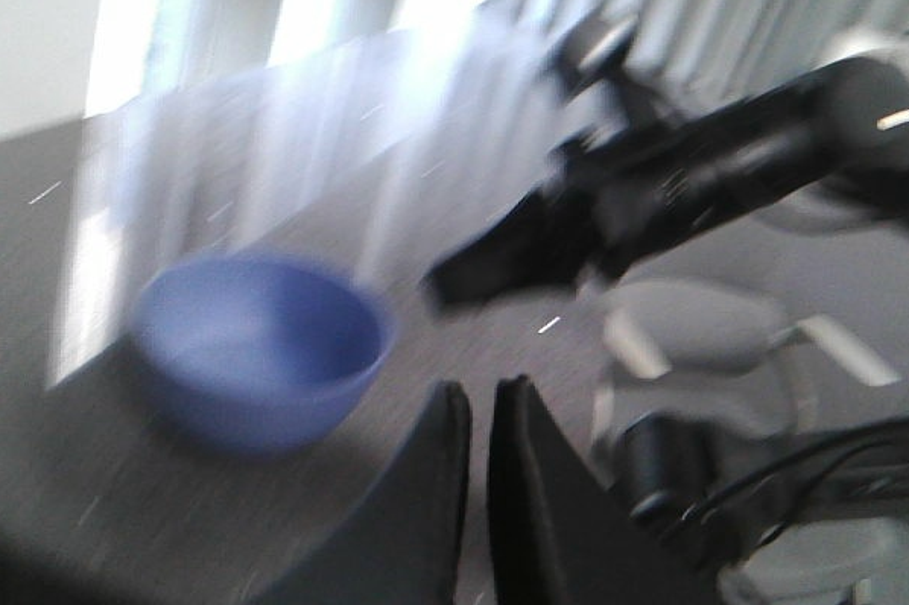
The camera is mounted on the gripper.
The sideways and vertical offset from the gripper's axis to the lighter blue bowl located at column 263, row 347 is 5.5 in left and 7.1 in down.
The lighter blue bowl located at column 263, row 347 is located 16.2 in from the end effector's fingertips.
